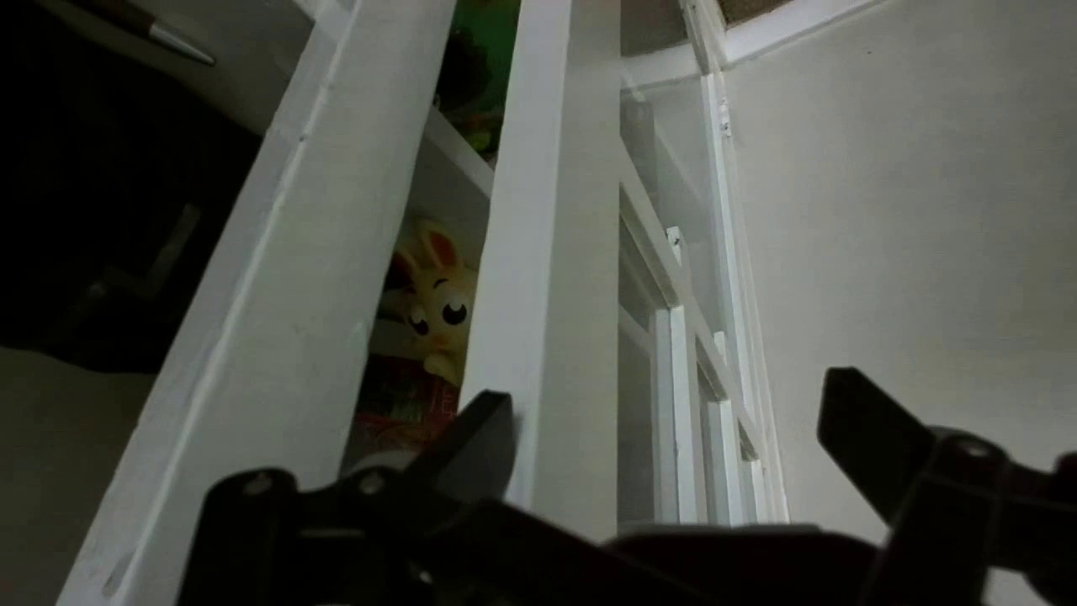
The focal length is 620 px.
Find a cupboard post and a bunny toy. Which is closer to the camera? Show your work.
Cupboard post: at (336, 252), depth ≈ 18.9 cm
Bunny toy: at (443, 311), depth ≈ 35.5 cm
Depths: 18.9 < 35.5
Closer to the camera: cupboard post
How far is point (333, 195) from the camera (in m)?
0.19
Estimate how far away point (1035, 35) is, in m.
0.68
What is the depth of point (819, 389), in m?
0.65
